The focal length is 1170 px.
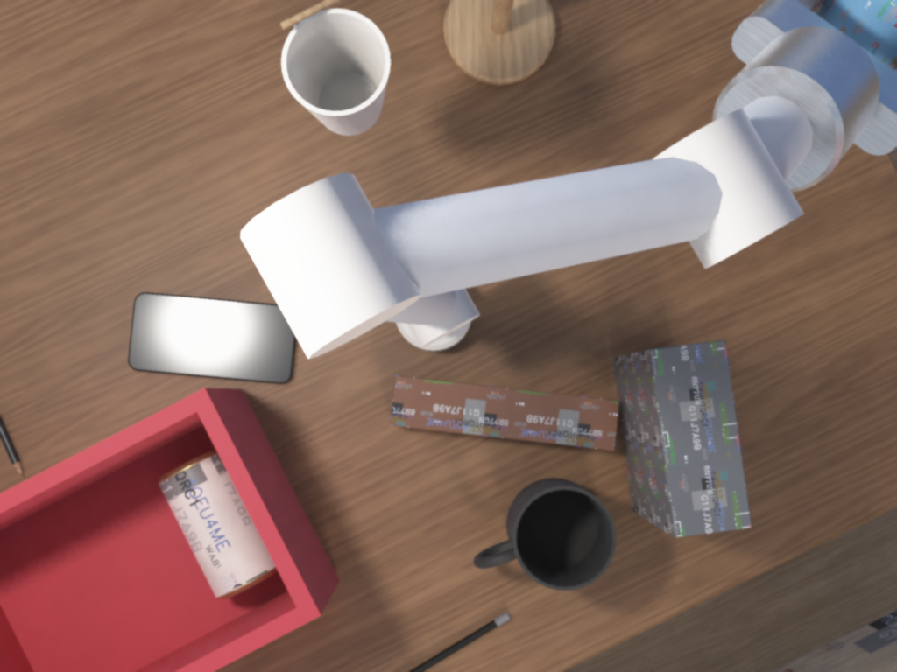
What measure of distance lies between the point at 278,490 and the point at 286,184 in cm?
29.0

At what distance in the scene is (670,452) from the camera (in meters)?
0.892

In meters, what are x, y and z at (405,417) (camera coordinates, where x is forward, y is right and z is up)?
(1.052, -0.039, -0.073)

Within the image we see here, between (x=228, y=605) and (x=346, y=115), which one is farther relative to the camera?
(x=228, y=605)

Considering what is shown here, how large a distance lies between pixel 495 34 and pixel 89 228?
421 mm

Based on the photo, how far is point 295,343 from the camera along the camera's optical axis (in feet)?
3.586

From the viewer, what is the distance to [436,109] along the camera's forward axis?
1108 mm

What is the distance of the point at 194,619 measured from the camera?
1.080 meters

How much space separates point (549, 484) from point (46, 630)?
48.2 centimetres

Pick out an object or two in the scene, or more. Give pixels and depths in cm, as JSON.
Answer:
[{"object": "cup", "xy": [338, 69], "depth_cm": 89.2}, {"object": "mug", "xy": [555, 535], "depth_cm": 108.4}]

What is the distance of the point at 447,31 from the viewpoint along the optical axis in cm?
109.7

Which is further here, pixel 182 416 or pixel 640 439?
pixel 640 439

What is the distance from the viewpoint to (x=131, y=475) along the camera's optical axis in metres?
1.086

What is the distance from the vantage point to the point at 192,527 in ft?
3.360

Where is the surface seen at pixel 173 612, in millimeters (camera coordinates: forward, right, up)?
(1080, -254, -254)

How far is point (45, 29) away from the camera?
3.641 feet

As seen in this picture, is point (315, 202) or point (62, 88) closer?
point (315, 202)

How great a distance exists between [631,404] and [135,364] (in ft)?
1.491
